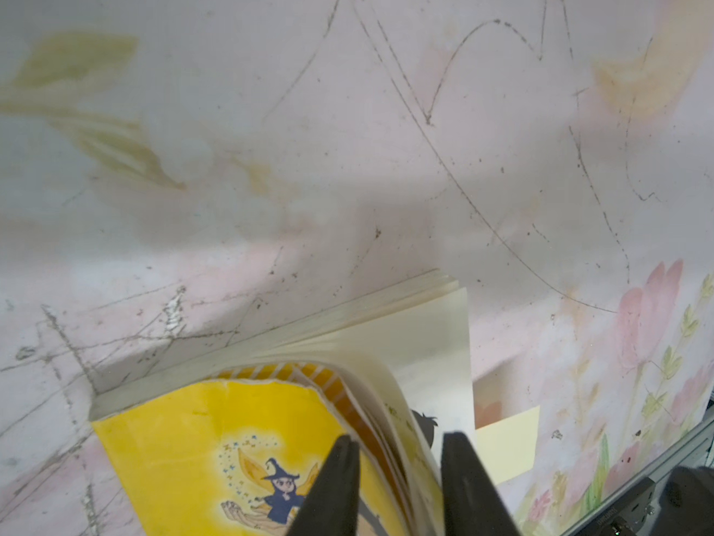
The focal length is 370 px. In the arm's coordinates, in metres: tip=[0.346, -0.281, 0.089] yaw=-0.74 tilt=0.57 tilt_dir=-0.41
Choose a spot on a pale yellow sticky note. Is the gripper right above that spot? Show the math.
Pale yellow sticky note: at (507, 440)
Where the gripper would land: (320, 342)
Offset right in the image ≈ 0.132 m
Offset up in the image ≈ -0.119 m
Image right, in the arm's axes = (cos(yaw), sin(yaw)) = (cos(-0.74), sin(-0.74)) = (0.738, -0.674)
Image up, in the arm's axes = (-sin(yaw), cos(yaw)) = (0.674, 0.738)
Move = offset right * image right + offset up * image up = 0.132 * (0.738, -0.674) + (-0.119) * (0.674, 0.738) = (0.017, -0.177) m
New position = tip + move = (0.346, -0.281) + (0.017, -0.177) = (0.363, -0.458) m
Length of the move = sqrt(0.017^2 + (-0.177)^2) = 0.178 m
Lined up (within 0.02 m)? 0.178 >= 0.02, so no
